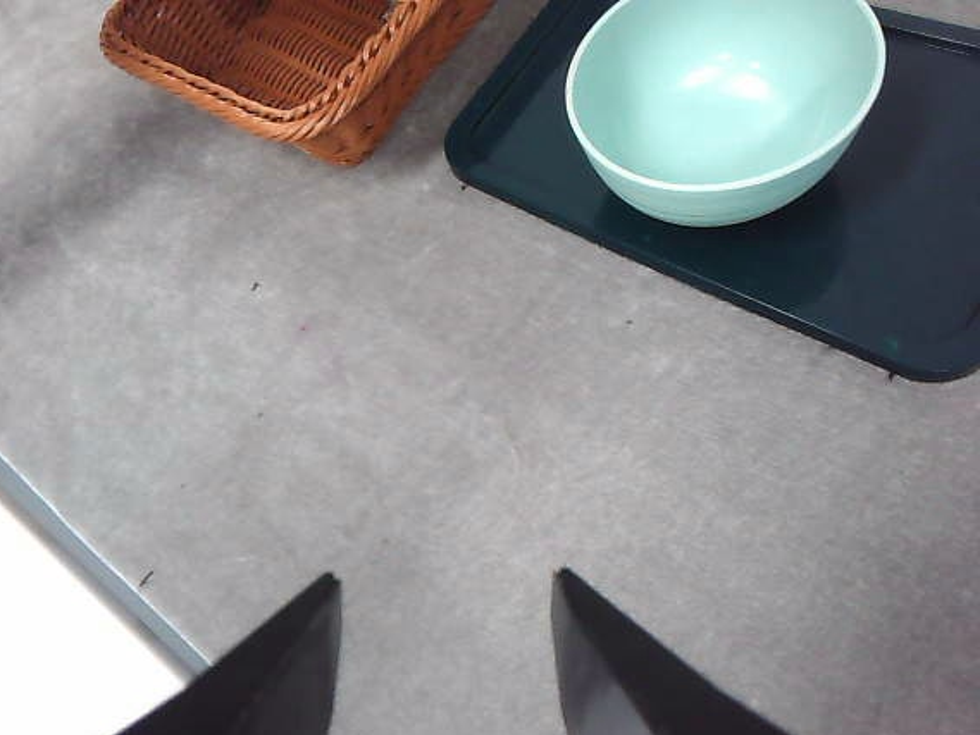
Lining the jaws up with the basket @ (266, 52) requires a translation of 10.6 cm left and 10.4 cm up.
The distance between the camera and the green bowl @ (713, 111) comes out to 36.4 cm.
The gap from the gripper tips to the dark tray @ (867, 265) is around 27.2 cm.
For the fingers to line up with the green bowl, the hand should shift 12.6 cm right.
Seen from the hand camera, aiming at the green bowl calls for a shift up.
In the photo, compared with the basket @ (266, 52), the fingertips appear lower.
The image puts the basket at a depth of 47.1 cm.
